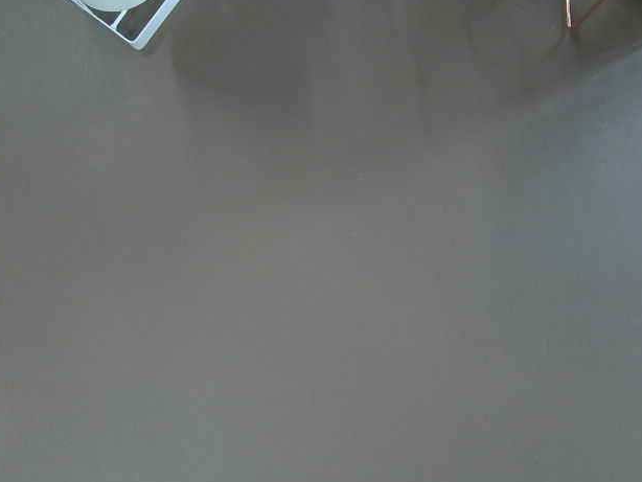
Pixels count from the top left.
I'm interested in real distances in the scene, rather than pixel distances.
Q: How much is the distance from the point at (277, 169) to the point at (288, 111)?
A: Roughly 5.1 cm.
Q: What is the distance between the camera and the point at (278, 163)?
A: 41.1 cm, roughly.
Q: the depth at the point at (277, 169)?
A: Close to 41.1 cm.
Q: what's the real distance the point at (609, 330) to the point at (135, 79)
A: Best guess: 44.7 cm.
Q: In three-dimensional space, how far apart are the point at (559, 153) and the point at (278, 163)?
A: Roughly 23.2 cm.
